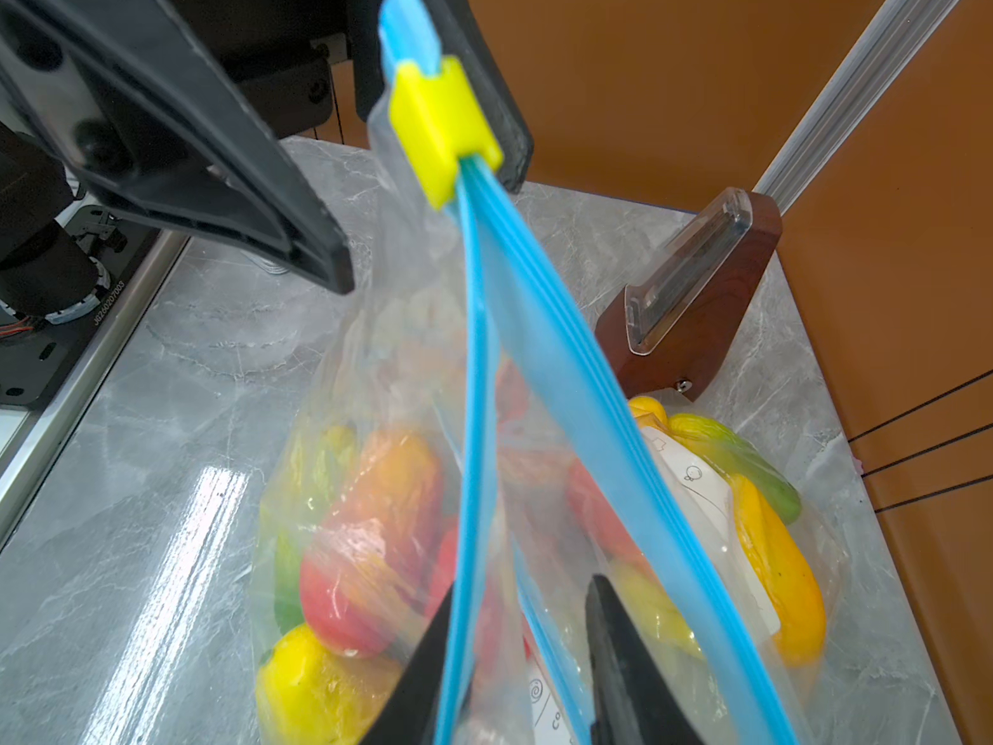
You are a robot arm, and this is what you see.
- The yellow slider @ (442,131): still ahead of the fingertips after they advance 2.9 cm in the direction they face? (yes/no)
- no
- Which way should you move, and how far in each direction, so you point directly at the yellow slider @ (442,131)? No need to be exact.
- left: 2 cm, then up: 9 cm
